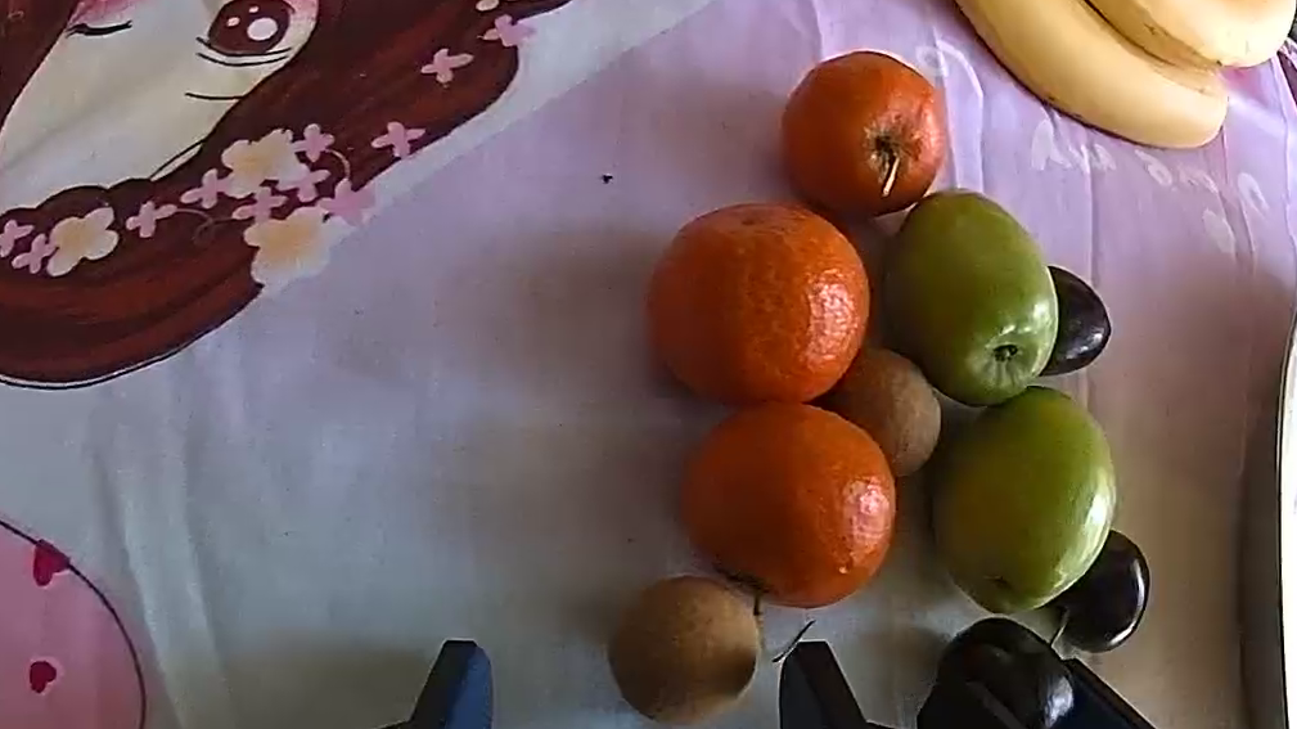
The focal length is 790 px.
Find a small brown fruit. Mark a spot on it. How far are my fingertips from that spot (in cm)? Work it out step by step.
Where the fingertips would meet: at (627, 667), depth ≈ 13.1 cm
Small brown fruit: at (685, 652), depth ≈ 12.2 cm
Forward = object depth - fingertip depth = 12.2 - 13.1 = -0.9 cm
Right of the fingertips ≈ 0.9 cm
Down from the fingertips ≈ -0.5 cm
Straight-line distance = sqrt(forward^2 + right^2 + down^2) = sqrt((-0.9)^2 + 0.9^2 + (-0.5)^2) = 1.4 cm
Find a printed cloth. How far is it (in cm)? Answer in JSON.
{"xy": [120, 298], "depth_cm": 13.1}
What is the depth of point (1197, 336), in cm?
19.6
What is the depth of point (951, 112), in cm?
18.8
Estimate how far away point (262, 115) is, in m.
0.147
